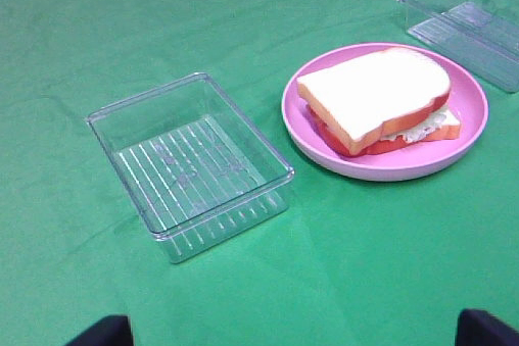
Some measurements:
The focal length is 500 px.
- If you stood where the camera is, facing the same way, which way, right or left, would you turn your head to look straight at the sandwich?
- Right.
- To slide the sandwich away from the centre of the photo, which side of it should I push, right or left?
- Left.
